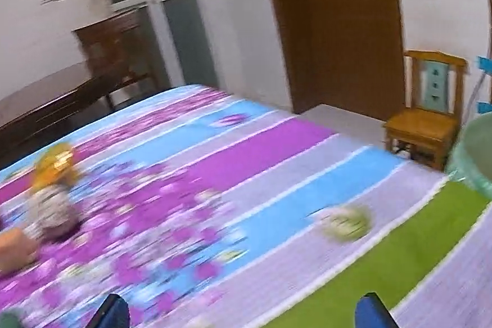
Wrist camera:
- Suppose someone insists the yellow wrapper at [55, 160] is not farther from the camera than the green-white crumpled wrapper at [347, 223]. Are they right or wrong?
- Wrong.
- If this photo were flipped upside down, would the grey paper ball at [53, 213] appear below the yellow wrapper at [55, 160]?
- No.
- If the image were flipped so that up becomes down, which side of the green-white crumpled wrapper at [347, 223] would the yellow wrapper at [55, 160] be on, right or left?
- Left.
- Which direction, right or left, is a sideways-moving arm going if it passes over the orange block at [10, 251] before the green-white crumpled wrapper at [347, 223]?
- Right.
- Calling sorted(objects, key=lambda o: o.y) on pixel coordinates with y pointing down, which is first, the yellow wrapper at [55, 160] or the orange block at [10, 251]?
- The yellow wrapper.
